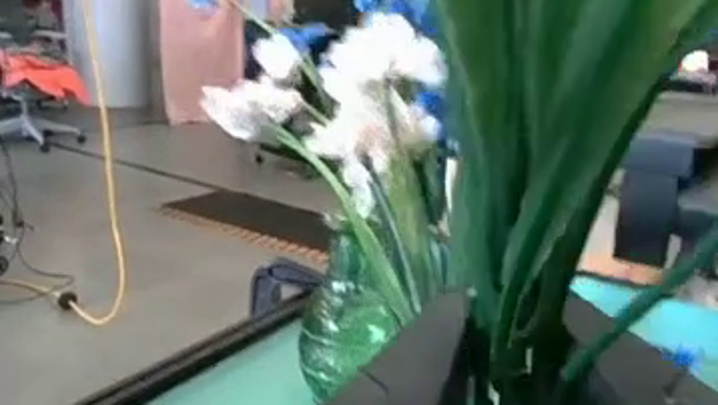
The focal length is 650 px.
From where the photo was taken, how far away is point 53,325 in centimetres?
243.6

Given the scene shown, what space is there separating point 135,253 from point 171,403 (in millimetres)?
2778

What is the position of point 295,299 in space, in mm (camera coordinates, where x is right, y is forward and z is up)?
(-54, 593, -87)

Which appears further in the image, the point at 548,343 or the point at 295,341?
the point at 295,341

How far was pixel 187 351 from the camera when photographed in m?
0.500

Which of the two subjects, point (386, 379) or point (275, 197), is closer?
point (386, 379)

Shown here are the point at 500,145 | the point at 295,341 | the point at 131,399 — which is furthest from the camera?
the point at 295,341

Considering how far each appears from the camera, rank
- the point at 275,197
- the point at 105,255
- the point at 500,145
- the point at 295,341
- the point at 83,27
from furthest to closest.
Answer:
the point at 83,27 → the point at 275,197 → the point at 105,255 → the point at 295,341 → the point at 500,145

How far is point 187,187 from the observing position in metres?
3.969

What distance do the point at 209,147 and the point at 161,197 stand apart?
109.0 centimetres

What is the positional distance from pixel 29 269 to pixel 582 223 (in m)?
3.152

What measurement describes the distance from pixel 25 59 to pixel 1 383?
2.953 metres

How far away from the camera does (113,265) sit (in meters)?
2.941

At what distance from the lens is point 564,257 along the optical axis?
0.087 meters

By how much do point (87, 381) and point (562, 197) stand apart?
2263 mm

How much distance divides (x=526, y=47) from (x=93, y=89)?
5.632 metres

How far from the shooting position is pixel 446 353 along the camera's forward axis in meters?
0.079

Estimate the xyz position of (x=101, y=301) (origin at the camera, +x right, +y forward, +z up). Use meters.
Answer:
(-0.973, 2.626, -0.381)

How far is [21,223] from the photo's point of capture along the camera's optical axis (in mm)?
3406

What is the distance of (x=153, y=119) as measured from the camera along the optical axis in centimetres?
559.0

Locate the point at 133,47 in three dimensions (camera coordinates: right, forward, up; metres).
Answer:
(-1.770, 5.427, 1.238)

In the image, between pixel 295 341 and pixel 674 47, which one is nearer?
pixel 674 47

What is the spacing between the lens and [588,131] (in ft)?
0.264
